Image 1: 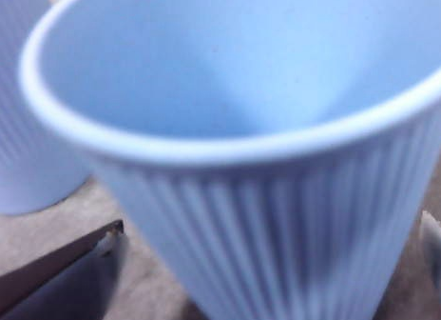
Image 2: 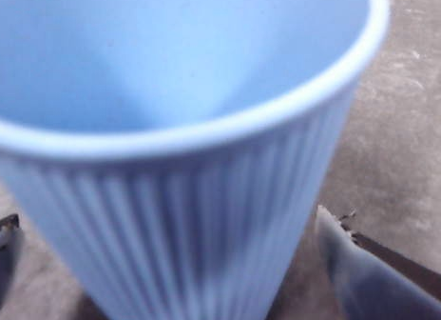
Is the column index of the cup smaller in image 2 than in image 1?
Yes.

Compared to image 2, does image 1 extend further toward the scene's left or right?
Left.

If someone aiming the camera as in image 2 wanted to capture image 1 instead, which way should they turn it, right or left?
Left.

